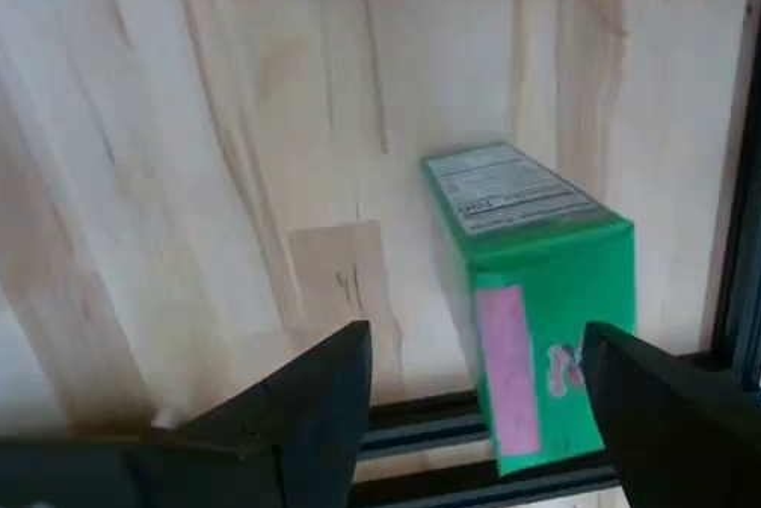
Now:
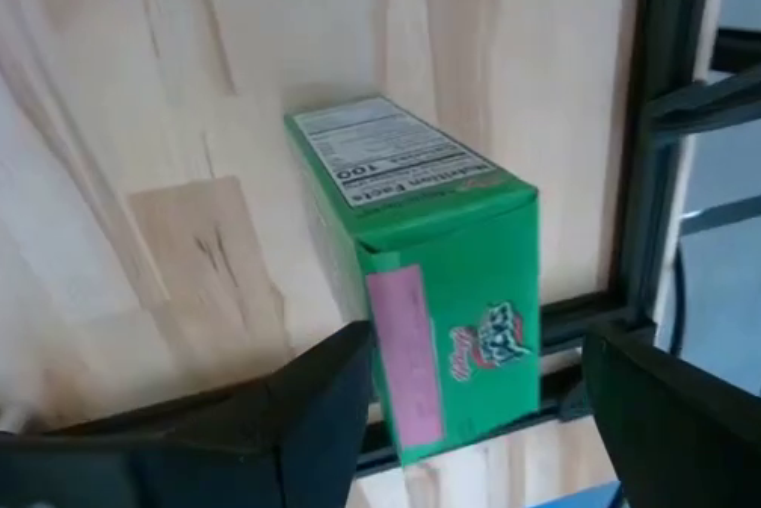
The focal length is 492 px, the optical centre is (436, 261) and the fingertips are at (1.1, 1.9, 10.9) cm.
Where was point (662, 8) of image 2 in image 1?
out of view
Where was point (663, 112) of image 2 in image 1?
out of view
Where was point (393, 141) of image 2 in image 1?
[511, 181]
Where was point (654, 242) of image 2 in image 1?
out of view
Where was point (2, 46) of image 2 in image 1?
[222, 117]
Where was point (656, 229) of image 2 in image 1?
out of view
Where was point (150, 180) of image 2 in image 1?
[308, 222]
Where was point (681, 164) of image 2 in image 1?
out of view
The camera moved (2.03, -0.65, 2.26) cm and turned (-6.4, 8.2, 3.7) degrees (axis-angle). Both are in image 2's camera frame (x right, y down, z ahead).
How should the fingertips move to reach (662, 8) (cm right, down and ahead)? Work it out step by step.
Match in image 1: out of view, so can't triangulate
Depth by eye ≈ 21.0 cm
Right of the camera ≈ 9.8 cm
Down from the camera ≈ -10.9 cm
Offset = (right, down, depth) - fingertips = (9.8, -10.9, 21.0) - (1.1, 1.9, 10.9) = (8.7, -12.8, 10.1) cm
If I closed now, would that point be between the fingertips? no
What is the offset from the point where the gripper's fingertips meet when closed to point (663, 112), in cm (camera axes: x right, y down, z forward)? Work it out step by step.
Match in image 1: out of view, so can't triangulate
Depth by eye ≈ 22.4 cm
Right of the camera ≈ 10.5 cm
Down from the camera ≈ -6.8 cm
Offset = (right, down, depth) - fingertips = (10.5, -6.8, 22.4) - (1.1, 1.9, 10.9) = (9.4, -8.7, 11.5) cm
If I closed now, would that point be between the fingertips? no
